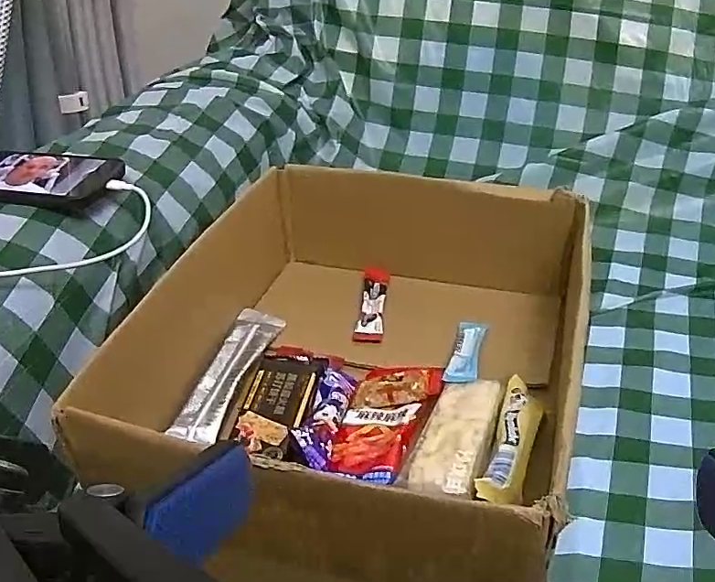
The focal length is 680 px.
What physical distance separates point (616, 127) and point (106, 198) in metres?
0.56

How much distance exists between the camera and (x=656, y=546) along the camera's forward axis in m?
0.38

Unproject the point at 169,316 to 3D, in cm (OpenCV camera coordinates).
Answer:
(-13.3, 1.7, 47.1)

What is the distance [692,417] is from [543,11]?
0.51 metres

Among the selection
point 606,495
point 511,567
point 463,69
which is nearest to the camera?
point 511,567

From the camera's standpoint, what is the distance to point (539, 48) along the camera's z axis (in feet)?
2.49

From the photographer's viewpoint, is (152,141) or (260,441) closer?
(260,441)

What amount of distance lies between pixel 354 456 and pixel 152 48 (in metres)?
1.01

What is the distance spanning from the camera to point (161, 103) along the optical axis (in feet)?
2.27

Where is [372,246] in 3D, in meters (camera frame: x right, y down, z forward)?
(0.013, -0.040, 0.626)

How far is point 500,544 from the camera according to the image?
291mm

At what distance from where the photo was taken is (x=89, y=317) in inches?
19.55

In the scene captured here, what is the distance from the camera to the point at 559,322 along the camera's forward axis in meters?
0.55

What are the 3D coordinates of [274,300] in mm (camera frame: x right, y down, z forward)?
(-74, 8, 606)

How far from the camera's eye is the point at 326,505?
1.032 feet

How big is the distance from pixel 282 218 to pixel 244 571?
348 millimetres

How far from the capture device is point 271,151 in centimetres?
75.7

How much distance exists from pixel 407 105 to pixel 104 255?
17.98 inches

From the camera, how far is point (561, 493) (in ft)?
0.94

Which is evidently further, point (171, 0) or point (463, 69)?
point (171, 0)

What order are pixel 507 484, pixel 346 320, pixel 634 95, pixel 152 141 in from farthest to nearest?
pixel 634 95 > pixel 152 141 > pixel 346 320 > pixel 507 484

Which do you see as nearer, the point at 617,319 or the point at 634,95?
the point at 617,319

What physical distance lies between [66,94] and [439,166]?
1.944 ft
